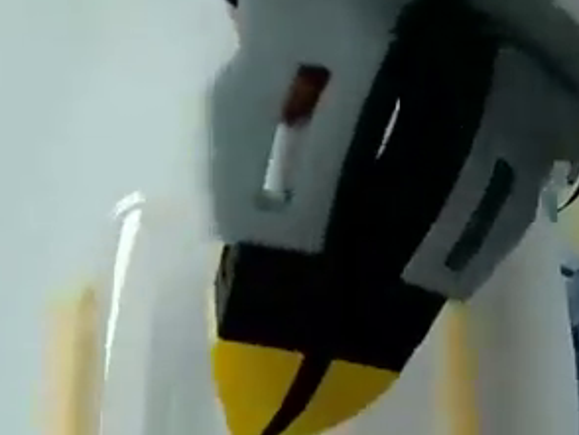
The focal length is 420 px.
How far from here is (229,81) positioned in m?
0.063

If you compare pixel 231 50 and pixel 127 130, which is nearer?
pixel 127 130

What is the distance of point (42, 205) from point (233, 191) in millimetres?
227

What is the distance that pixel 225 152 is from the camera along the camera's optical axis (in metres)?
0.067

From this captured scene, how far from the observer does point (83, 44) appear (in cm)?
32.5

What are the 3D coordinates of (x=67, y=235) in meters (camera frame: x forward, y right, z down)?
(0.230, -0.134, 0.006)

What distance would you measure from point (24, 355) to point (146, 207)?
11.4 centimetres

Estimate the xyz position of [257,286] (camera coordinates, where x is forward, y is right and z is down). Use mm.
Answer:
(77, -6, 13)

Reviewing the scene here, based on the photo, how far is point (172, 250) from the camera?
0.229 metres

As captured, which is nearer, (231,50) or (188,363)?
(188,363)

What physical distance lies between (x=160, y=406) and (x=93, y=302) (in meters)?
0.071

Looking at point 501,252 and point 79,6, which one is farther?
point 79,6

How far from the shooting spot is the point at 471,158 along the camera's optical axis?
0.076 meters

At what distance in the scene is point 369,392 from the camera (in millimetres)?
91

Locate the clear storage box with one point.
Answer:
[164, 357]

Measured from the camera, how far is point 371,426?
0.190 m

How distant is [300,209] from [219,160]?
1.6cm

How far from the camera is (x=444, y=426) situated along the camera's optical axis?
19.2 centimetres
